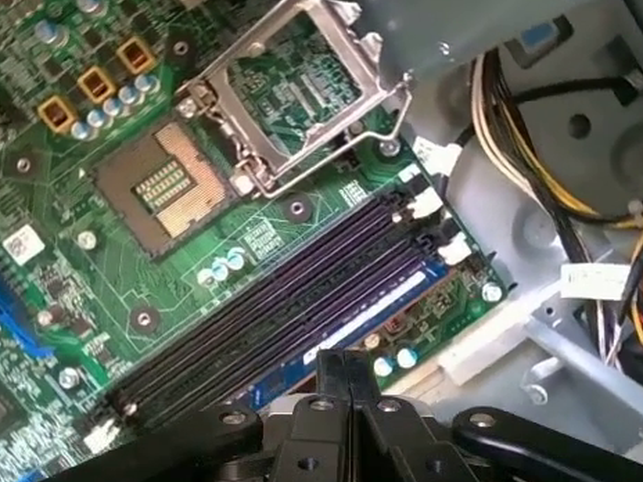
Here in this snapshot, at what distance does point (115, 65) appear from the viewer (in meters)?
0.20

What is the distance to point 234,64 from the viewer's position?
20.3cm

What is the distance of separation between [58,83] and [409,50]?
0.426 ft

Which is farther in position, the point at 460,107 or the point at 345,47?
the point at 460,107

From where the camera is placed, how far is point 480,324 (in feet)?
0.78

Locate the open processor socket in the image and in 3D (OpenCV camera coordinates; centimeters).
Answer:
(277, 108), at (-1.7, -5.1, 20.7)

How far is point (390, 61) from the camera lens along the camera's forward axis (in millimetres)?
183

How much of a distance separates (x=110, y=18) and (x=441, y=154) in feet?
0.45

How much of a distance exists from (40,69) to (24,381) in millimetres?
123

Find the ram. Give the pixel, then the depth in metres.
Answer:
(376, 308), 0.198 metres

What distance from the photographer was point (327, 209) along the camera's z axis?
21.4 cm

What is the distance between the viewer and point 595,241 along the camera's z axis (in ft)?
0.74

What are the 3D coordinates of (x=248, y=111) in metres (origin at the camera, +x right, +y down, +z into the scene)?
(-0.028, -0.049, 0.206)

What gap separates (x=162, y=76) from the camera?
0.662ft

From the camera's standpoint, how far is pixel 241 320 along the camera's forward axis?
21.2 centimetres

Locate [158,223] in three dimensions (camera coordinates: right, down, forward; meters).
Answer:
(-0.063, -0.007, 0.208)

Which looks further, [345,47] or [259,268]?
[259,268]

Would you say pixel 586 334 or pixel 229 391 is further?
pixel 586 334

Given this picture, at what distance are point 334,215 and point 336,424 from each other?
11.6 centimetres
